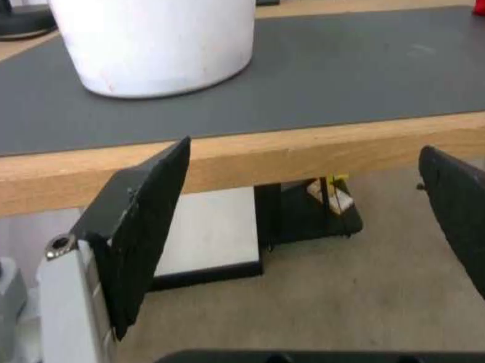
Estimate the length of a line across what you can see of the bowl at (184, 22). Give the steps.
True size ≈ 18.3 cm
Endpoints: (59, 29), (253, 19)
Apparent size = √((253 - 59)² + (29 - 19)²) = 194 px
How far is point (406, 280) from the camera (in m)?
1.183
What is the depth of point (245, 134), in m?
0.239
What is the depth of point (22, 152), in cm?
22.8
